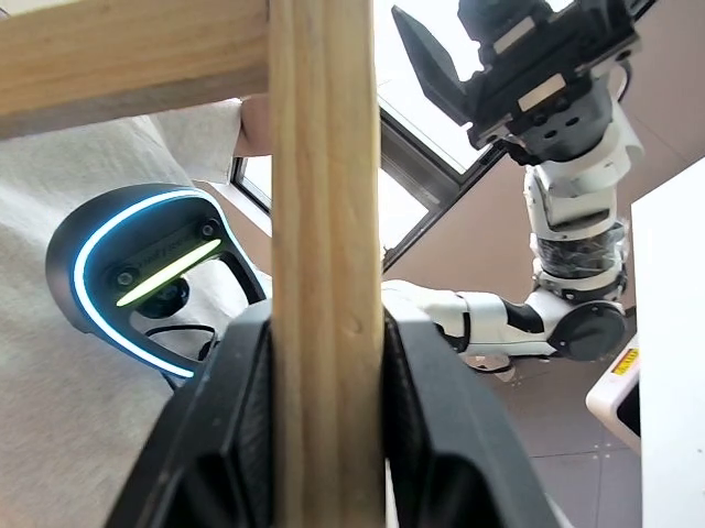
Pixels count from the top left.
**Question:** quick q: the spot at pixel x=600, y=323 farther from cam than the spot at pixel x=21, y=134?
**Answer:** yes

**Question:** Depth estimate for the spot at pixel x=322, y=476, please. I need it in metres. Roughly is fine.
**Answer:** It's 0.07 meters away.

**Question:** what is the distance from camera to the spot at pixel x=662, y=447 minus the distance to the spot at pixel x=432, y=343
I need it in metres. Roughly is fine.
**Answer:** Just about 0.26 meters.

**Question:** How far back from the lens is the crossbar at x=122, y=56 (metres)? Roughly is fine.
**Answer:** 0.09 meters, roughly.

**Question:** Based on this photo, what's the distance between the spot at pixel x=432, y=343 and the crossbar at x=122, y=56 (metres)? Roughly is fine.
**Answer:** Roughly 0.12 meters.

**Question:** So how far away from us is the spot at pixel x=132, y=33 in this picture (metres)? Roughly is fine.
**Answer:** The spot at pixel x=132, y=33 sits about 0.09 meters away.

**Question:** What's the depth to the spot at pixel x=570, y=207 (metres)? Roughly is fine.
**Answer:** About 0.29 meters.

